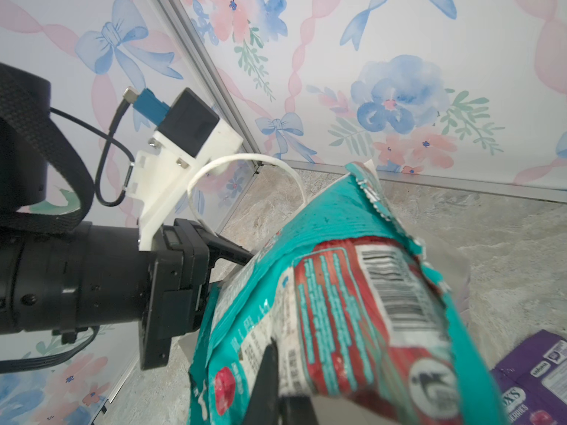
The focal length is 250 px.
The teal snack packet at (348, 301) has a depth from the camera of 8.1cm.
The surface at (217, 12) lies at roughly 47.7cm from the camera.
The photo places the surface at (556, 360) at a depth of 28.3cm.
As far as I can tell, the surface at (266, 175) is 68.8cm from the camera.
